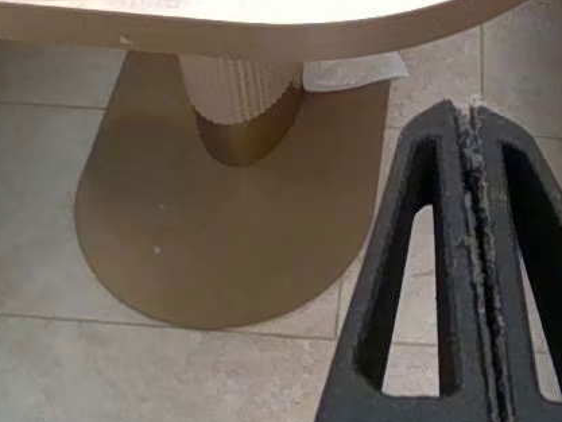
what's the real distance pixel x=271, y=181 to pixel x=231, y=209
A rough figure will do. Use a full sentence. The distance from pixel x=271, y=181 to pixel x=231, y=209 is 7 centimetres.
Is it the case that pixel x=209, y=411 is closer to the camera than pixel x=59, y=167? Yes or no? Yes
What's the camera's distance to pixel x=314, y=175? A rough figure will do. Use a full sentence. The distance from the camera to pixel x=314, y=175 is 114 centimetres.
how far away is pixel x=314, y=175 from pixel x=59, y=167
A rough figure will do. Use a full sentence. In the real scene, pixel x=59, y=167 and pixel x=314, y=175 are separated by 34 centimetres, point to point.
